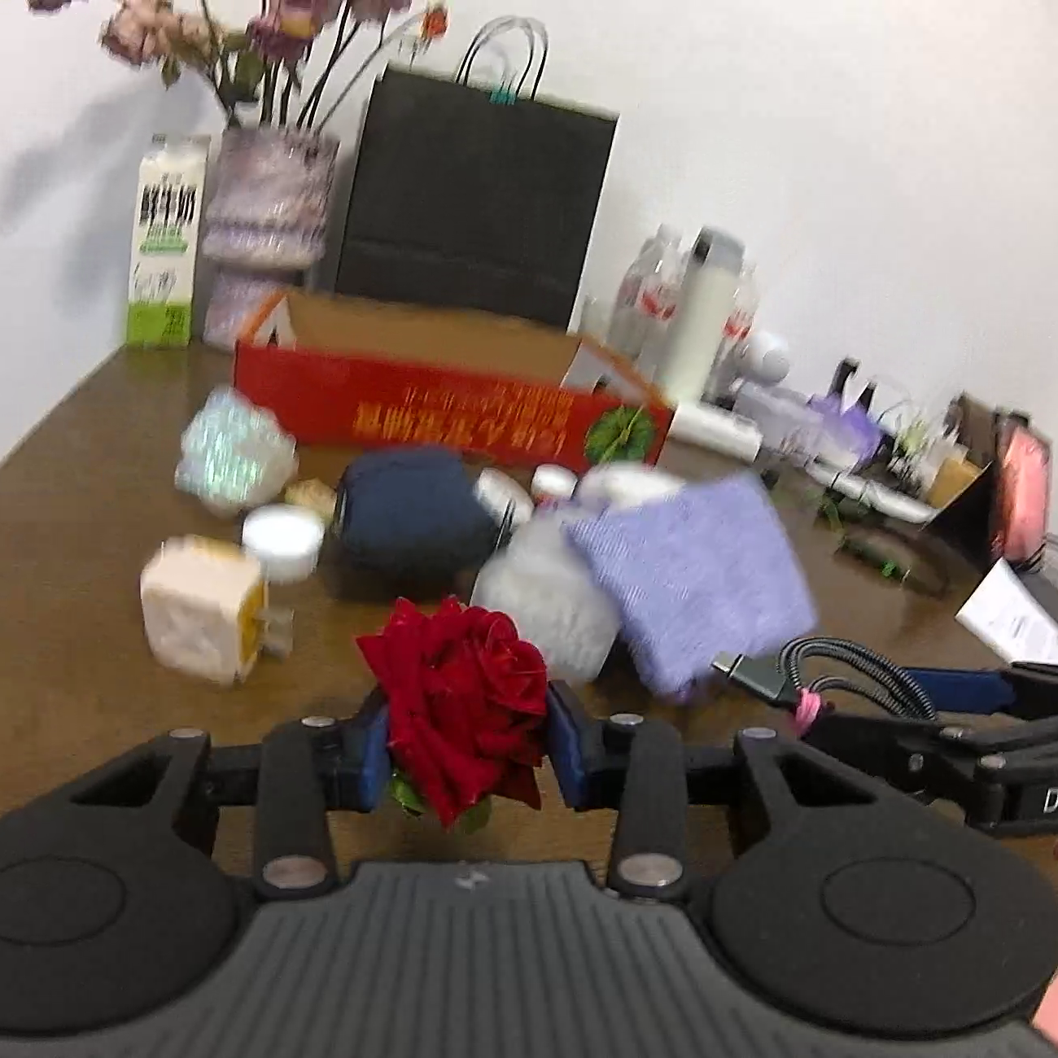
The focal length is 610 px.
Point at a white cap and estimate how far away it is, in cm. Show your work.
Pixel: (283, 534)
Opposite edges: (242, 543), (321, 543)
Size in pixels = 321 - 242 = 79 px
Physical size ≈ 3.9 cm
Depth = focal length * physical size / size in pixels = 610 * 3.9 / 79 = 30.1 cm
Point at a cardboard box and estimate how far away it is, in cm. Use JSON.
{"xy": [342, 369], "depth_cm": 39.1}
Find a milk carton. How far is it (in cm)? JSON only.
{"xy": [170, 192], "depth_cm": 48.7}
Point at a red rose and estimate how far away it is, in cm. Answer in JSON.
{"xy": [464, 684], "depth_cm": 13.6}
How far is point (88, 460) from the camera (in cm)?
34.3
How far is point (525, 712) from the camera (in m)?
0.133
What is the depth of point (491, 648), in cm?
14.2
